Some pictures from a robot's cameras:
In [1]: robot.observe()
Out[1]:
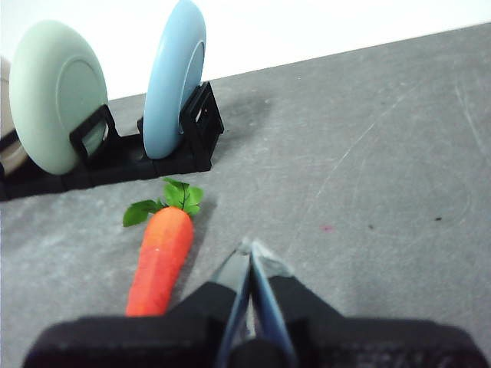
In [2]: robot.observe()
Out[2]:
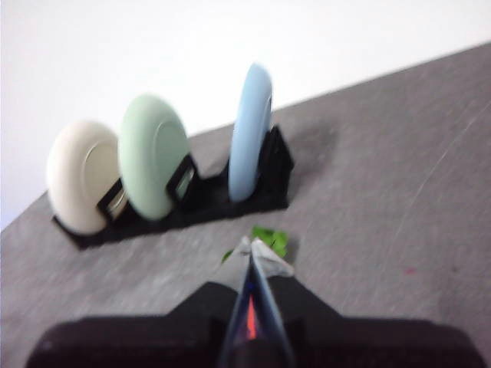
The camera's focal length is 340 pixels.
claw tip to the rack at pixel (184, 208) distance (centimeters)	42.7
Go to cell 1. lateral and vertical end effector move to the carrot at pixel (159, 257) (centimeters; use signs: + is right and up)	-7.4, -8.5
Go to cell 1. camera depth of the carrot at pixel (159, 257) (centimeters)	27.9
